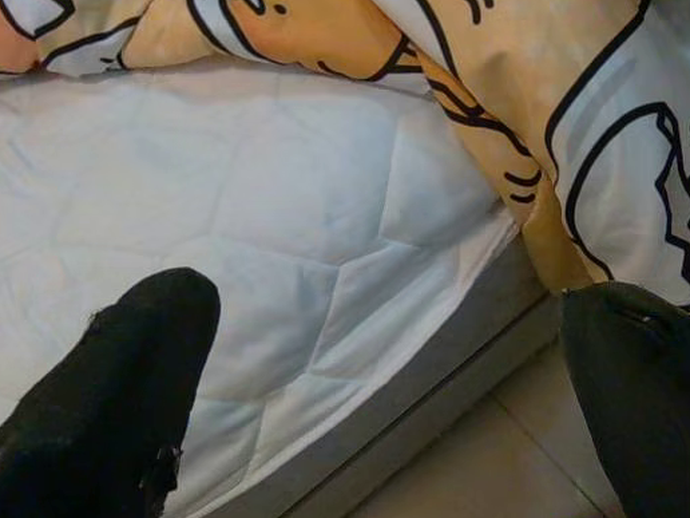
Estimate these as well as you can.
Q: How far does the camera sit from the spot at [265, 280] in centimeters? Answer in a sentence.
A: In camera coordinates, the spot at [265, 280] has a depth of 36.5 cm.
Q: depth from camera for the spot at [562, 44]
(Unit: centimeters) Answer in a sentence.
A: The z-distance from the camera to the spot at [562, 44] is 31.9 cm.
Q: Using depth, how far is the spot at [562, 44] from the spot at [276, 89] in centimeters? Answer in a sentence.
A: The spot at [276, 89] lies at a distance from the spot at [562, 44] of about 19.7 cm.
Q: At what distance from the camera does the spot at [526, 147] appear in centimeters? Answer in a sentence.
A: In camera coordinates, the spot at [526, 147] has a depth of 36.0 cm.
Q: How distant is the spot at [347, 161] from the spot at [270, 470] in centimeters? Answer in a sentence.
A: The spot at [270, 470] and the spot at [347, 161] are 22.8 cm apart.
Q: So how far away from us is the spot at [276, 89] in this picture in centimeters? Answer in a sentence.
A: The distance between the camera and the spot at [276, 89] comes out to 40.4 cm.
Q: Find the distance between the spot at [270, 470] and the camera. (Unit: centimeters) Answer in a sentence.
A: The distance from the camera to the spot at [270, 470] is 39.6 cm.
